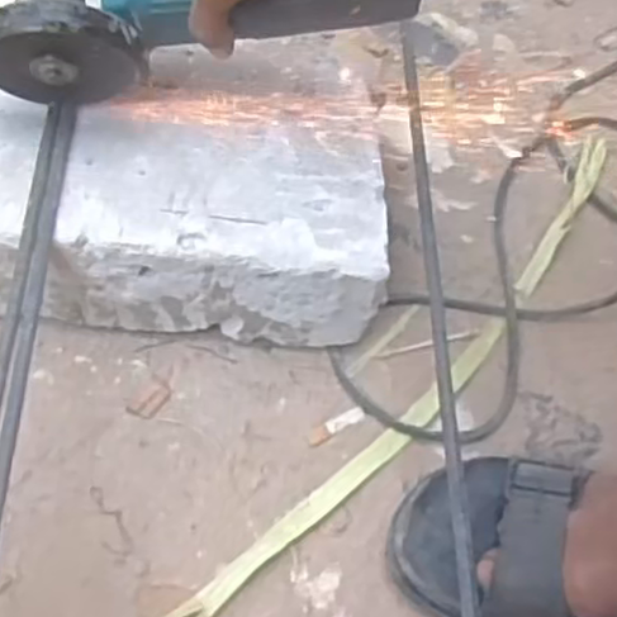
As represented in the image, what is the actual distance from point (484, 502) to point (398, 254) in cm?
20.7

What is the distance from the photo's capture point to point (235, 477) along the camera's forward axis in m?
0.558

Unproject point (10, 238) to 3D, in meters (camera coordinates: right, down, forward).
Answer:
(-0.180, -0.042, 0.516)

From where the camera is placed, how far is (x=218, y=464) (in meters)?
0.560

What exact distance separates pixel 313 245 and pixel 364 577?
197 mm

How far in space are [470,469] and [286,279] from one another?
162 millimetres

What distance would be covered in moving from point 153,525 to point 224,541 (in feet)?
0.142

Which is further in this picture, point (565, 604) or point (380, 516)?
point (380, 516)

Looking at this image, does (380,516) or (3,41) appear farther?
(380,516)

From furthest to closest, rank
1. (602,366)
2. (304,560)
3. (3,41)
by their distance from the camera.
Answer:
(602,366), (304,560), (3,41)

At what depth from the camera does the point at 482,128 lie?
2.553ft

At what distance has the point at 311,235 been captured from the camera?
0.548 m

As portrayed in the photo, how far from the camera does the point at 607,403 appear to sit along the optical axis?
634 millimetres

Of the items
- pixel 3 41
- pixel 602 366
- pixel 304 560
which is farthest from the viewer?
pixel 602 366

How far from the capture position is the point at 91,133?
56.7cm

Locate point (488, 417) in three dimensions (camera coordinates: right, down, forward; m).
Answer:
(0.116, 0.070, 0.611)

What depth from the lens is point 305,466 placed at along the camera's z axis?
0.571 meters

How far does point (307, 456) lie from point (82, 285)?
0.589ft

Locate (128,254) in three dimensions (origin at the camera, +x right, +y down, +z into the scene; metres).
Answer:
(-0.109, -0.033, 0.527)

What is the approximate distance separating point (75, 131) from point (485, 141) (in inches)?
14.35

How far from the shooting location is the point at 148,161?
0.563 metres

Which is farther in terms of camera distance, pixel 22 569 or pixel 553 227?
pixel 553 227

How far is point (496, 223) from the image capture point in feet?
2.353
